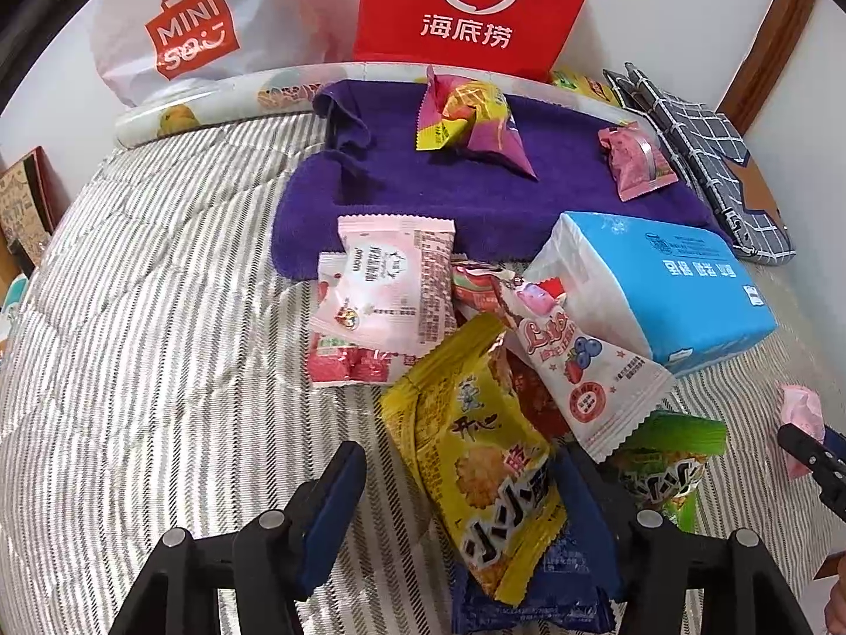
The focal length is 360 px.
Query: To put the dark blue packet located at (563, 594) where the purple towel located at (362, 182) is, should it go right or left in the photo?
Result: left
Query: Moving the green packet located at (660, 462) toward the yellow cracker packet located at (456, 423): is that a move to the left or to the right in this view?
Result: left
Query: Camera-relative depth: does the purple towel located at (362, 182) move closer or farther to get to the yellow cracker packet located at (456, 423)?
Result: closer
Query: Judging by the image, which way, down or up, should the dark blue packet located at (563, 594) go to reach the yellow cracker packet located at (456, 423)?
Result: up
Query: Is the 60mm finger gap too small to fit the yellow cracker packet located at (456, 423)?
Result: No
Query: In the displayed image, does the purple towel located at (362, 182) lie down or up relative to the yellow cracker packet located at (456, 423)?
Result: up
